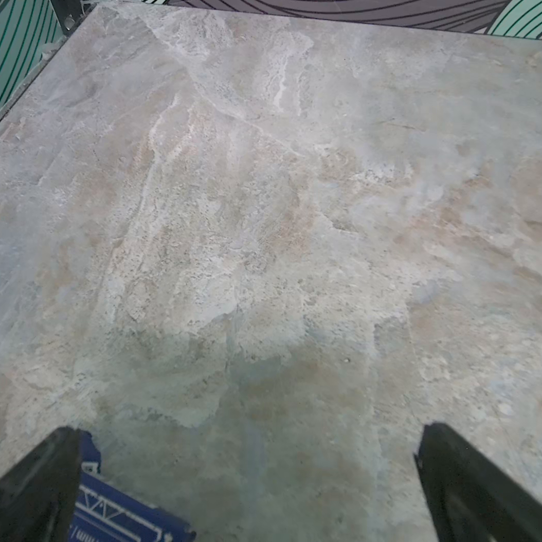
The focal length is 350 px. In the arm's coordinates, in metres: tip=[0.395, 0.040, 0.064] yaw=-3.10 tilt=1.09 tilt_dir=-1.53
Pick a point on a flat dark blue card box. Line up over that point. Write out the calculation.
Flat dark blue card box: pixel (126, 512)
Spot straight below the gripper: (250, 458)
Gap right in the image ≈ -0.045 m
Gap up in the image ≈ -0.016 m
Image right, in the arm's axes = (cos(yaw), sin(yaw)) = (cos(-3.10), sin(-3.10)) = (-0.999, -0.042)
Image up, in the arm's axes = (-sin(yaw), cos(yaw)) = (0.042, -0.999)
Move = gap right × image right + gap up × image up = -0.045 × (-0.999, -0.042) + (-0.016) × (0.042, -0.999) = (0.044, 0.018) m
New position = tip + move = (0.395, 0.040) + (0.044, 0.018) = (0.439, 0.058) m
Distance to move = √(0.044² + 0.018²) = 0.048 m
Lined up to begin with (within 0.02 m)? 0.048 ≥ 0.02, so no
